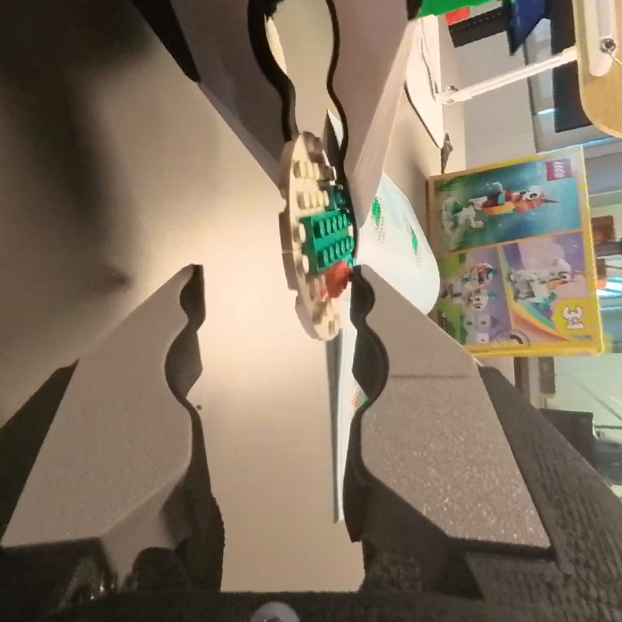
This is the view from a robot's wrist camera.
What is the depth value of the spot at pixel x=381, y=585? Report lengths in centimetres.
5.8cm
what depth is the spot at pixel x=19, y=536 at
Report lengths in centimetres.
6.1cm
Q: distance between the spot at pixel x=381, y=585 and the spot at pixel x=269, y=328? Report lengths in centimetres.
16.1cm
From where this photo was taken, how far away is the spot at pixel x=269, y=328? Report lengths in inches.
8.4in
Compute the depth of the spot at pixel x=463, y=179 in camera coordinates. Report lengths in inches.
19.4in
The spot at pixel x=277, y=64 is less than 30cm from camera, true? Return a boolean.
true
